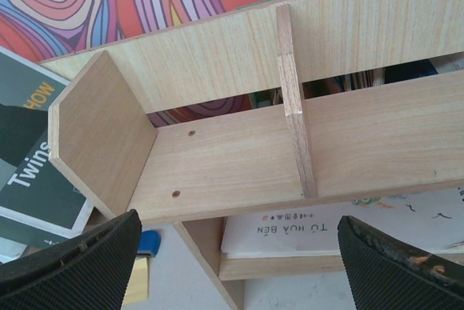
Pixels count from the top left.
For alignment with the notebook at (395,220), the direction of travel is right.
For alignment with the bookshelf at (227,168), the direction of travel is left.
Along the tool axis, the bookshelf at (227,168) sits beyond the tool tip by 13.2cm.
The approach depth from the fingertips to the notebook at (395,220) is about 11.3cm.
